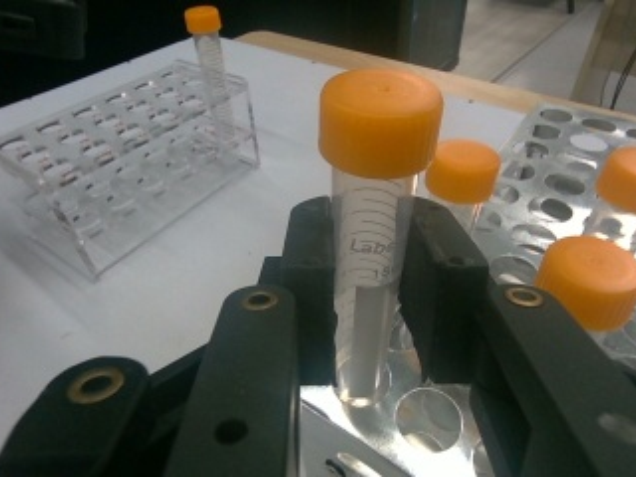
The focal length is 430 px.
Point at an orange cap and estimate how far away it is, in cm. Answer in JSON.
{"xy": [380, 104], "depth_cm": 6.2}
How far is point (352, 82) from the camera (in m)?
0.07
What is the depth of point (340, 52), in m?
0.60
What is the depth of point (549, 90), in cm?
202.0
